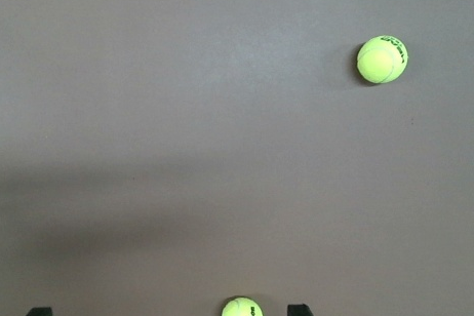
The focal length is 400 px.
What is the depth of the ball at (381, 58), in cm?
57.8
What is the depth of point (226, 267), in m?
0.662
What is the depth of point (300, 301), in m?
0.669
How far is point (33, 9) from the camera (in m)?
0.599
